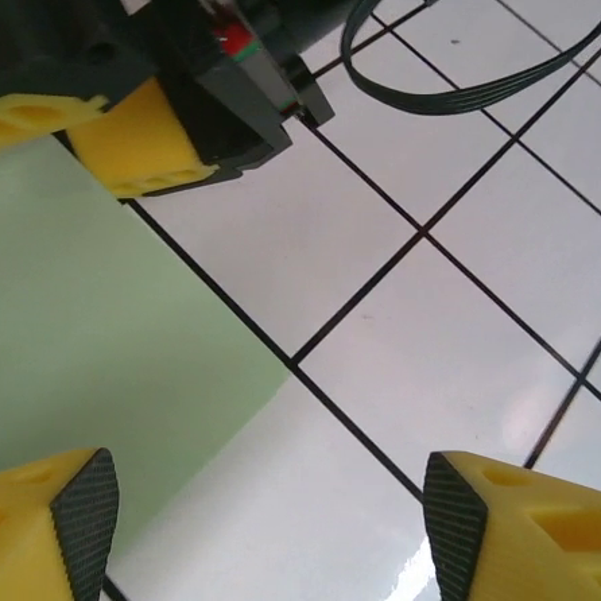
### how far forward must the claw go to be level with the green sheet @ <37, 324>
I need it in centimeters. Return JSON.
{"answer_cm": 10.2}

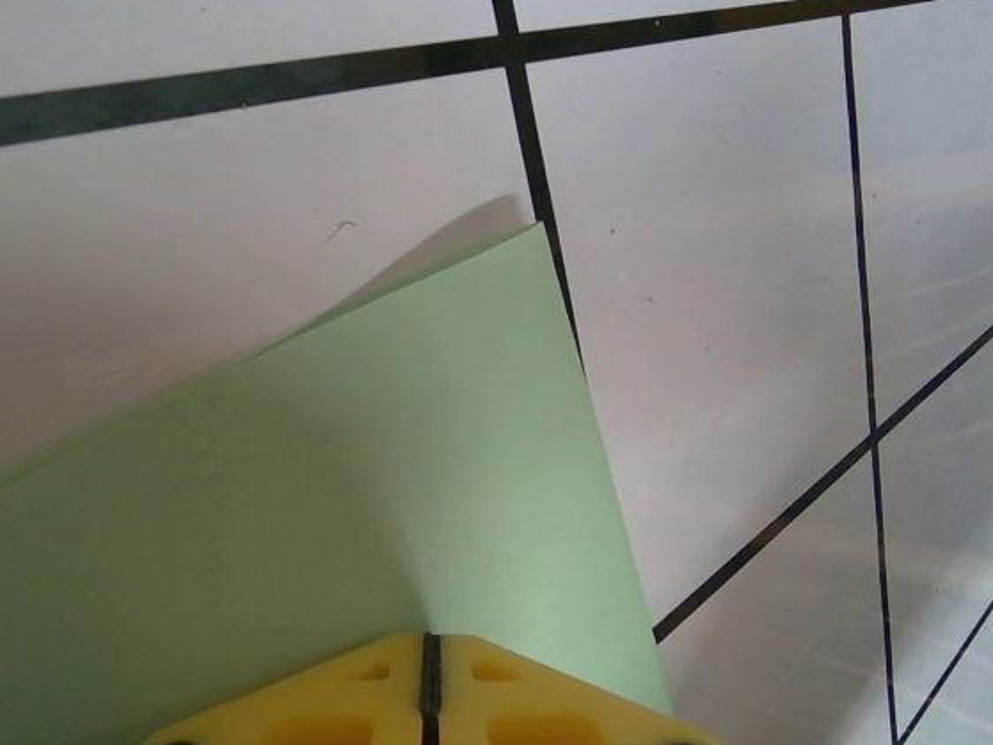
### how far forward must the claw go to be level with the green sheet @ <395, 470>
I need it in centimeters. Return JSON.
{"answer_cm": 0.8}

